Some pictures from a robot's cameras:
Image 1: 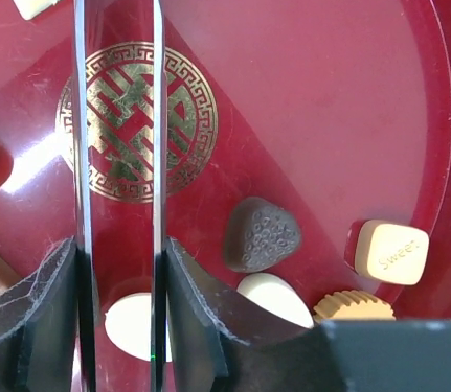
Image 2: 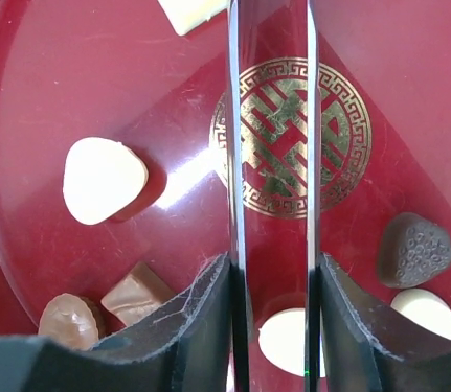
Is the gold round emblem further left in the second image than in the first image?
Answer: no
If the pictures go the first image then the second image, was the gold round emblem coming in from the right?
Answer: no
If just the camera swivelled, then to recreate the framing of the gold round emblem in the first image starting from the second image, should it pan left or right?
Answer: right
